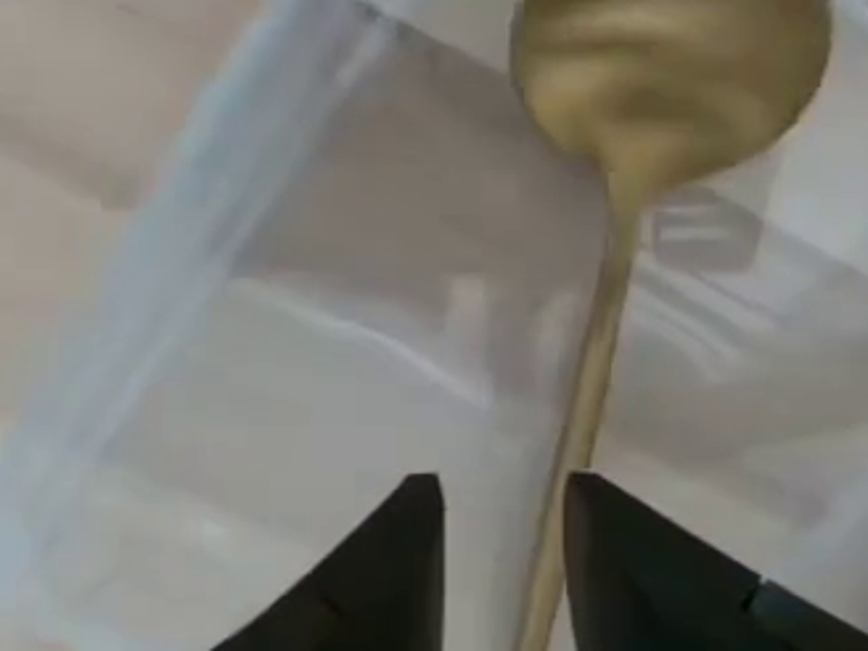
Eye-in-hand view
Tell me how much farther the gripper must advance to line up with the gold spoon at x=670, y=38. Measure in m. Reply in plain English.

Along the tool axis, the gold spoon at x=670, y=38 sits beyond the tool tip by 0.020 meters.

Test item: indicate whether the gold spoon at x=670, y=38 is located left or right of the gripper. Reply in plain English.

In this image, the gold spoon at x=670, y=38 sits on the gripper's right.

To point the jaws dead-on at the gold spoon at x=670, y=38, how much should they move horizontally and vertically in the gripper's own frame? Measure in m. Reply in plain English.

The sideways and vertical offset from the gripper's axis to the gold spoon at x=670, y=38 is 0.020 meters right and 0.055 meters up.

